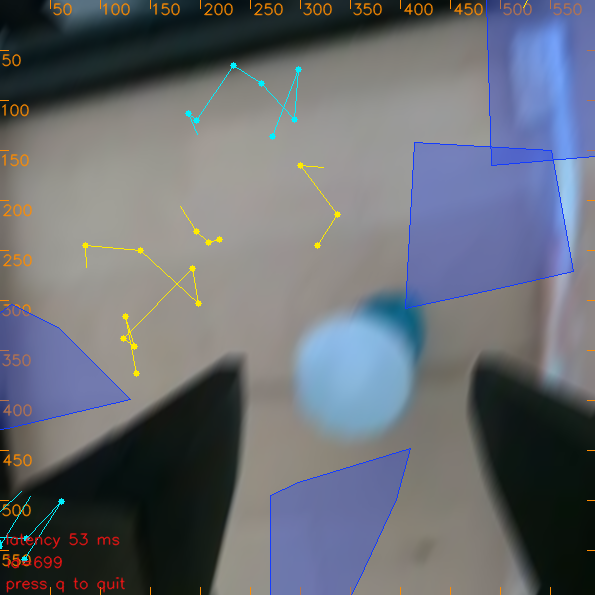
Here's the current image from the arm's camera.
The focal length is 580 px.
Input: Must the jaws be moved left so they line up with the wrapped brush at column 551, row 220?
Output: nope
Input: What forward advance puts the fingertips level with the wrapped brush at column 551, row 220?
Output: ~3.1 inches
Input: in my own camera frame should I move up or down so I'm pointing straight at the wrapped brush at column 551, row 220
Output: up
